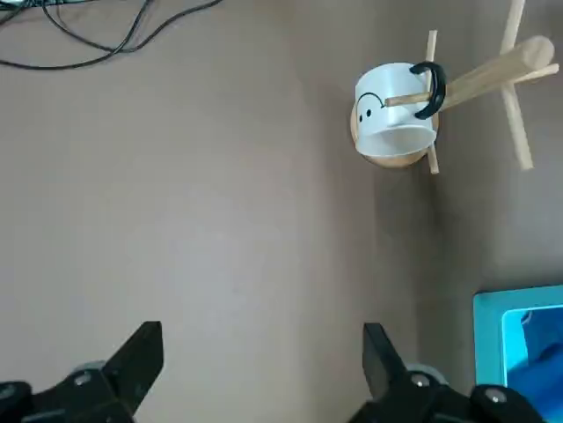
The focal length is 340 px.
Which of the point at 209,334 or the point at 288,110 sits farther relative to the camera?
the point at 209,334

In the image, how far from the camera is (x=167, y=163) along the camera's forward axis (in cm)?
60.0

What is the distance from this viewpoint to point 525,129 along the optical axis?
0.597 metres

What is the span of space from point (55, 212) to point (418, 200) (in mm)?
651

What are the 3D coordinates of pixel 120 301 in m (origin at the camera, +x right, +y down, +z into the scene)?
(-0.299, 0.157, 0.626)

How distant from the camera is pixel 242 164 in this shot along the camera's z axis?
602 millimetres

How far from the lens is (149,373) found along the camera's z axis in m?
0.128

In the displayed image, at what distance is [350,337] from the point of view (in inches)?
25.11

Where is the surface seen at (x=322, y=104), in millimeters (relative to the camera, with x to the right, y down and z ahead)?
(68, -194, 591)

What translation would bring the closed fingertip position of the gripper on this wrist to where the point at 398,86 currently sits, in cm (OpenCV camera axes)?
(14.1, -19.9, 23.3)

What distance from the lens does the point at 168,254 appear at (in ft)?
2.026

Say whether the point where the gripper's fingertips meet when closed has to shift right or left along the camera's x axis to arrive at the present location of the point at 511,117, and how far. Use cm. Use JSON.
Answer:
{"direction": "right", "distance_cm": 21.0}

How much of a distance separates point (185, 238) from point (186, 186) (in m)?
0.093

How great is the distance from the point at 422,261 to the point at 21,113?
75.7cm

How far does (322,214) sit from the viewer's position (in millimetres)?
612

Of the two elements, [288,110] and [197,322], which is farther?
[197,322]

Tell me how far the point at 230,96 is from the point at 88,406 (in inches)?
22.44

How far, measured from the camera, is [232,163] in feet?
1.973

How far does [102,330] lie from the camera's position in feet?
2.074

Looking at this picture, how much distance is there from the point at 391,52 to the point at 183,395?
0.729 m

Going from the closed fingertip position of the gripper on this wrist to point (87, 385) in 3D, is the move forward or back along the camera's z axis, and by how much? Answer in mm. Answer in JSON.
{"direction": "back", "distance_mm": 63}

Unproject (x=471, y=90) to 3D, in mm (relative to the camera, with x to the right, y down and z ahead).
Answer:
(189, -126, 340)

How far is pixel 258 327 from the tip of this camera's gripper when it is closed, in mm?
504

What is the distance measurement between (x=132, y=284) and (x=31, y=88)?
0.381 meters
